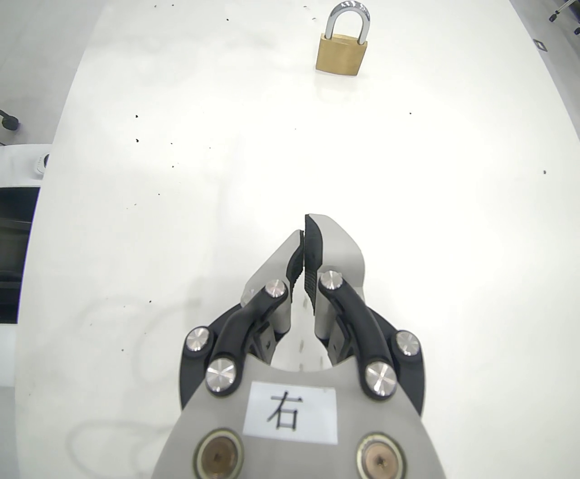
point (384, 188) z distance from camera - 18.8 cm.
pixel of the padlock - (342, 54)
